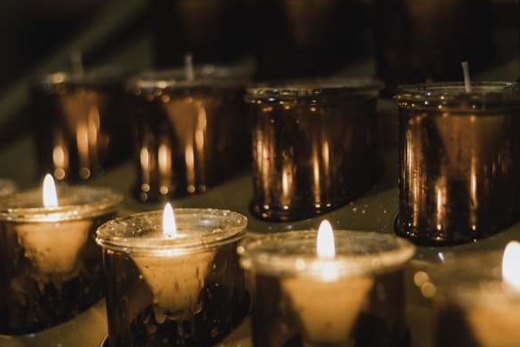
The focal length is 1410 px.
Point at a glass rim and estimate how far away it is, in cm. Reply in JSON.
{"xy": [307, 258], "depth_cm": 49.0}
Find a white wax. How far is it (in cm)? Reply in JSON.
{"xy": [517, 340], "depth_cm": 43.5}
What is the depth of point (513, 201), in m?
0.537
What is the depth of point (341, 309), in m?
0.485
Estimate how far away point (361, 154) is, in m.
0.594
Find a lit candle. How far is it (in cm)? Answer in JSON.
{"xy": [323, 315], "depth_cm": 48.5}
